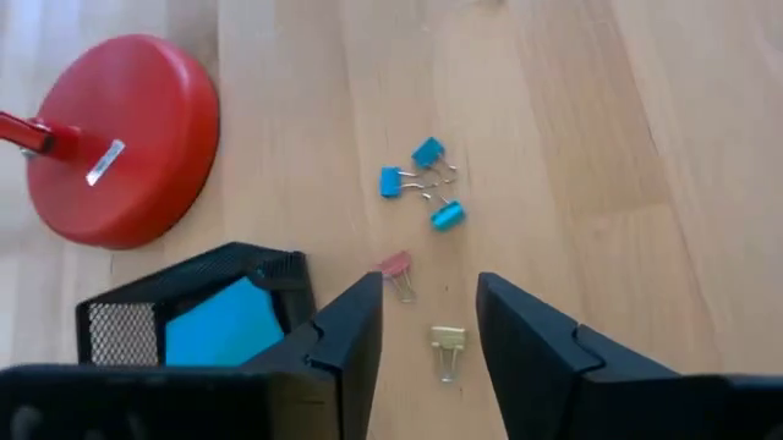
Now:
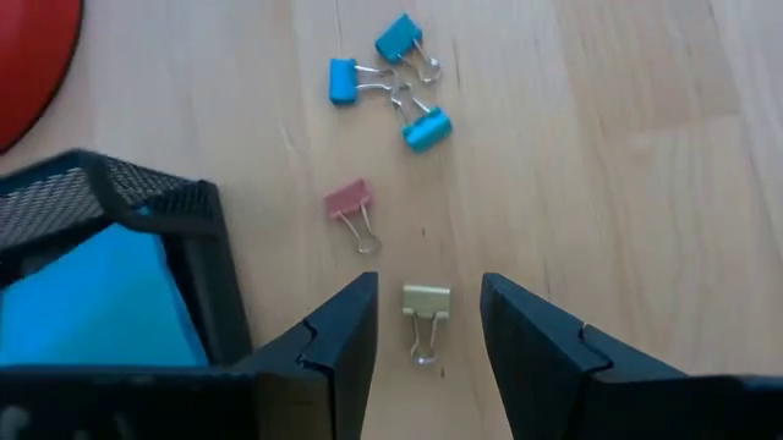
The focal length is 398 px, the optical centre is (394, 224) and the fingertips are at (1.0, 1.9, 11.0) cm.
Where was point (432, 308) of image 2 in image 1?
[452, 342]
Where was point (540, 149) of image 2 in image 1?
[528, 229]
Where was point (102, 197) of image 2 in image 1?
[241, 265]
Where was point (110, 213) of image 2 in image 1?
[243, 271]
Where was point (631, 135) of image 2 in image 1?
[593, 218]
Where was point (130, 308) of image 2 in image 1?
[249, 338]
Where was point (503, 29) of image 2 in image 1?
[500, 144]
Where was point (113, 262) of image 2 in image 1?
[239, 305]
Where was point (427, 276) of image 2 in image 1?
[449, 320]
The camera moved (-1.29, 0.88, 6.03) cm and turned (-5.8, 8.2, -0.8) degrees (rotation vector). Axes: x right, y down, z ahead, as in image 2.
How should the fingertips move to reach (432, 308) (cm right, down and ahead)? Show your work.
Same point in image 1: (452, 342)
Lens distortion: small
Corrected for the turn = (452, 342) rotated by (5.8, -8.2, 0.8) degrees = (393, 299)
Shift in x = 393 − 432 = -39 px
Pixels from centre = 393 − 394 = -1 px
Depth = (focal length × move right − pixels from centre × move ahead) / shift = (398 × (-1.29) − (-1) × 6.03) / (-39) = (-513.42 − (-6.03)) / (-39) = -507.39 / (-39) = 13.0 cm
Right of the camera = (x − centre x) × depth / focal length = (432 − 394) × 13.0 / 398 = 1.2 cm
Down from the camera = (y − centre y) × depth / focal length = (308 − 224) × 13.0 / 398 = 2.7 cm
From the fingertips = (right, down, depth) − fingertips = (1.2, 2.7, 13.0) − (1.0, 1.9, 11.0) = (0.2, 0.8, 2.0) cm
If I closed now, would that point be between the fingertips? no
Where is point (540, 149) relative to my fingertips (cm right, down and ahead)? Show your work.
Same point in image 1: (528, 229)
Lens distortion: small
Corrected for the turn = (528, 229) rotated by (5.8, -8.2, 0.8) degrees = (468, 191)
Shift in x = 468 − 540 = -72 px
Pixels from centre = 468 − 394 = 74 px
Depth = (focal length × move right − pixels from centre × move ahead) / shift = (398 × (-1.29) − 74 × 6.03) / (-72) = (-513.42 − 446.22) / (-72) = -959.64 / (-72) = 13.3 cm
Right of the camera = (x − centre x) × depth / focal length = (540 − 394) × 13.3 / 398 = 4.9 cm
Down from the camera = (y − centre y) × depth / focal length = (149 − 224) × 13.3 / 398 = -2.5 cm
From the fingertips = (right, down, depth) − fingertips = (4.9, -2.5, 13.3) − (1.0, 1.9, 11.0) = (3.9, -4.4, 2.3) cm
If I closed now, would that point be between the fingertips? no
